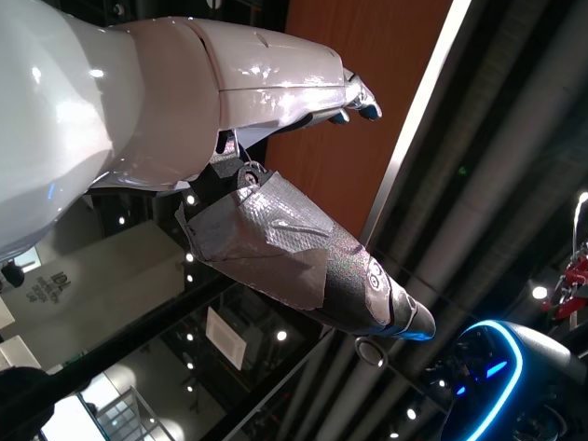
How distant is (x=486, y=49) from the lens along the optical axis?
2278mm

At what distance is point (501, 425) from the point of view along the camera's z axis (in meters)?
0.278

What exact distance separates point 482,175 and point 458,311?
1.153m

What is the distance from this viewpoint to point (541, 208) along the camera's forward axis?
2.339 meters

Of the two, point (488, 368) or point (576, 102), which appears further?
point (576, 102)

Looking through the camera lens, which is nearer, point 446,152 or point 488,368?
point 488,368

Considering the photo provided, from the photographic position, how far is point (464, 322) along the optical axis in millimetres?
2965

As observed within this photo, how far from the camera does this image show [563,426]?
293mm

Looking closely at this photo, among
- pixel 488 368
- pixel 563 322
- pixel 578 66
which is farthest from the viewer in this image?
pixel 578 66

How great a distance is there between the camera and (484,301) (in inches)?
110.22

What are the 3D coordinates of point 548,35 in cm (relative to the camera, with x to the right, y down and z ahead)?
(144.1, -104.6, 204.3)

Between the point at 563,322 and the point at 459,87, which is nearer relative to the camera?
the point at 563,322

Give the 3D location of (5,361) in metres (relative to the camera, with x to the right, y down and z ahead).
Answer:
(-2.613, 1.274, 3.386)

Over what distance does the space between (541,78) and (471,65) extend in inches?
16.73

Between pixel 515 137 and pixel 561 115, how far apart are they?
26.2 centimetres

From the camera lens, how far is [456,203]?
273.1 centimetres

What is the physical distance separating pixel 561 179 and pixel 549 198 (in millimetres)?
136

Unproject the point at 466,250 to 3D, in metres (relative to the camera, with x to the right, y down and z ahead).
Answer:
(1.319, 0.228, 2.787)

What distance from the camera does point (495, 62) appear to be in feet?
7.440

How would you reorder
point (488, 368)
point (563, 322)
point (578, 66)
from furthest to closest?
point (578, 66)
point (563, 322)
point (488, 368)

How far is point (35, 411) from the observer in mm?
652

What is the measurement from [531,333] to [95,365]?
726mm

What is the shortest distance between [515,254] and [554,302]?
237.9 centimetres
